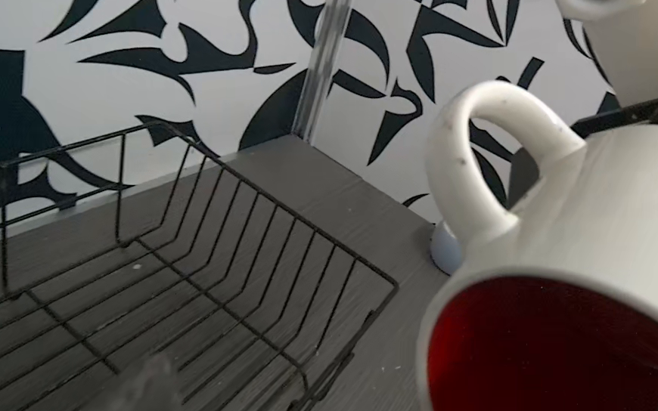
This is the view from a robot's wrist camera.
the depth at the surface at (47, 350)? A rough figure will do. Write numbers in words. Fifty-one centimetres
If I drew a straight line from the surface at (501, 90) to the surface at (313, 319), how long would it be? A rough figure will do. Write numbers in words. Fifty-one centimetres
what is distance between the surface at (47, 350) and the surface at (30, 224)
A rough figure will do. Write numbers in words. Seventeen centimetres
